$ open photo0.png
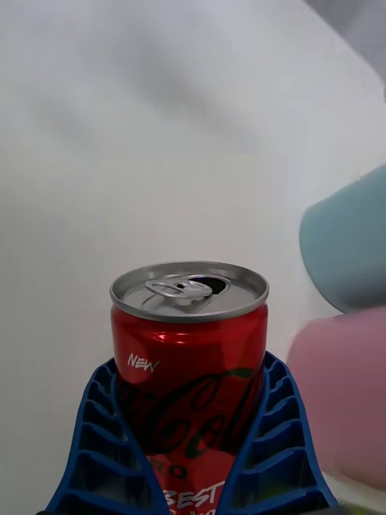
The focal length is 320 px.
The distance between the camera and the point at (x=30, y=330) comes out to 20.7 centimetres.
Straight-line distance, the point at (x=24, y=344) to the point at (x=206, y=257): 16.5 centimetres.
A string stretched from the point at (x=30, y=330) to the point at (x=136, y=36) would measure 32.8 centimetres.
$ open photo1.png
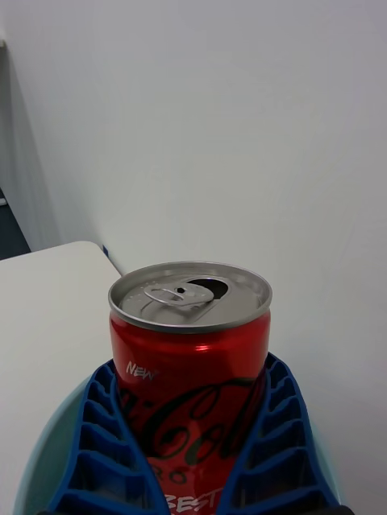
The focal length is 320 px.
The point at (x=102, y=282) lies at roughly 60.1 centimetres from the camera.
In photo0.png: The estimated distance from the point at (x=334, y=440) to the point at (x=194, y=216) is 22.5 centimetres.
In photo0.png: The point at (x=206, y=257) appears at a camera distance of 29.8 centimetres.
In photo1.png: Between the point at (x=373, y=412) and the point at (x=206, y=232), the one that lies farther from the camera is the point at (x=206, y=232).
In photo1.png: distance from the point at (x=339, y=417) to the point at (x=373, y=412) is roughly 4.0 centimetres
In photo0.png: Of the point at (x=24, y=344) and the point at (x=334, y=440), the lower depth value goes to the point at (x=24, y=344).
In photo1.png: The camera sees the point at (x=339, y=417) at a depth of 28.7 centimetres.
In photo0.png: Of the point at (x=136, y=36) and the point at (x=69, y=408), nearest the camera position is the point at (x=69, y=408).
